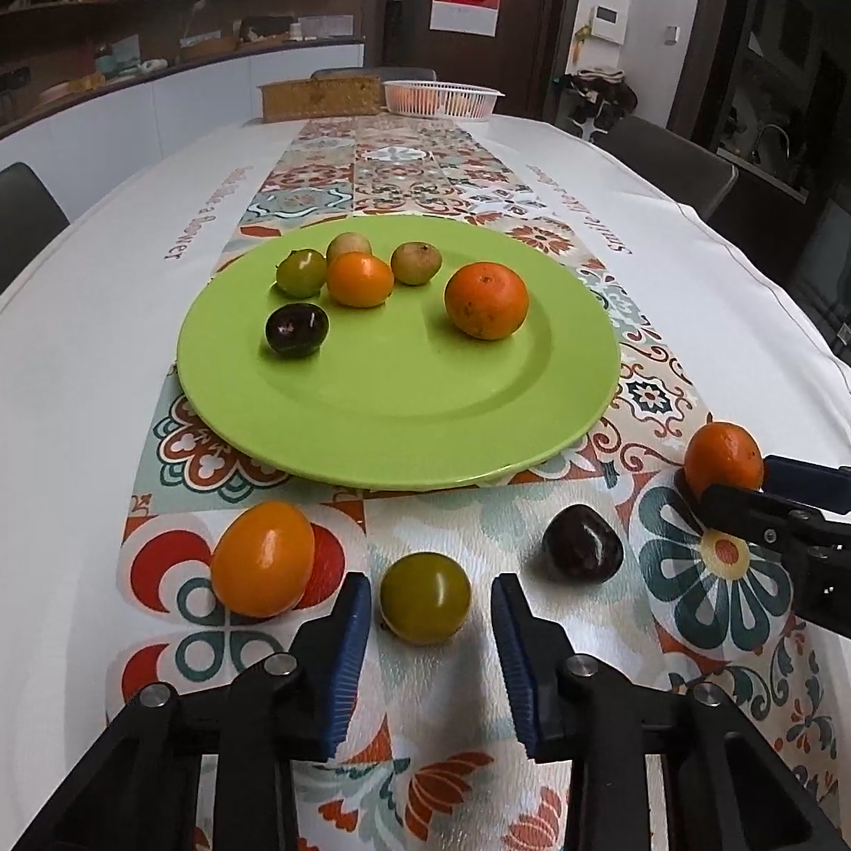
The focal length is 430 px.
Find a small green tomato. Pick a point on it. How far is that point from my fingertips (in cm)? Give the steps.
Where the fingertips would meet: at (429, 587), depth ≈ 13.1 cm
Small green tomato: at (425, 597), depth ≈ 11.5 cm
Ahead = object depth - fingertip depth = 11.5 - 13.1 = -1.6 cm
Right of the fingertips ≈ -0.1 cm
Down from the fingertips ≈ -0.1 cm
Distance = √(ahead² + right² + down²) = √((-1.6)² + (-0.1)² + (-0.1)²) = 1.6 cm
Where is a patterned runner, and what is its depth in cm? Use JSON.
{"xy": [436, 700], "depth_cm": 11.9}
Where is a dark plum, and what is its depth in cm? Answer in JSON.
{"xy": [583, 544], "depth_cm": 13.0}
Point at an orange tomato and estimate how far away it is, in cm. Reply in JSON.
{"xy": [262, 558], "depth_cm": 11.4}
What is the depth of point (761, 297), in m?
0.330
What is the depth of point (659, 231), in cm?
37.5
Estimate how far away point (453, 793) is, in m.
0.102
